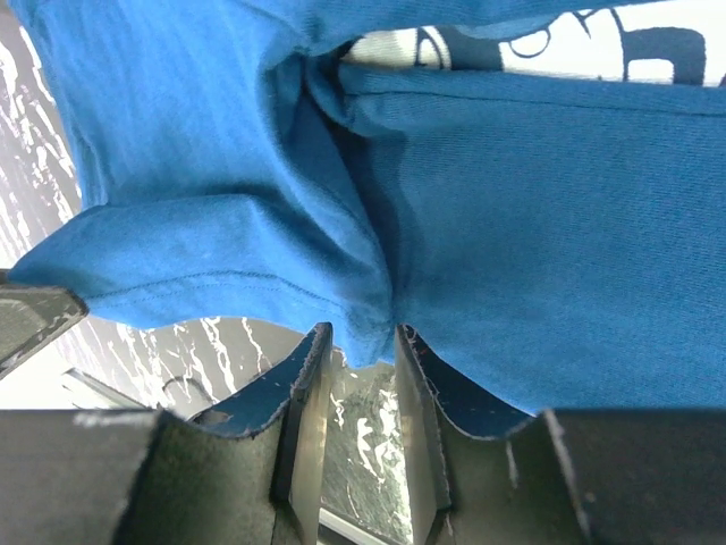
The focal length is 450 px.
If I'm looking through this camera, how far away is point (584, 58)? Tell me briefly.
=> Relative to the camera, point (584, 58) sits at a depth of 9.9 centimetres.
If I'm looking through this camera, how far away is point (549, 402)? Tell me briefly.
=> Relative to the camera, point (549, 402) sits at a depth of 14.0 centimetres.
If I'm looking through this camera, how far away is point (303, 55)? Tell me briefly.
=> Relative to the camera, point (303, 55) sits at a depth of 11.1 centimetres.
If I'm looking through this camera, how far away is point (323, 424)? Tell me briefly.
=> Relative to the camera, point (323, 424) sits at a depth of 12.5 centimetres.
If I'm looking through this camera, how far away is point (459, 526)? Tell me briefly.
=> Relative to the camera, point (459, 526) sits at a depth of 6.4 centimetres.
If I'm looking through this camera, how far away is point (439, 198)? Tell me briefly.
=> Relative to the camera, point (439, 198) sits at a depth of 13.3 centimetres.
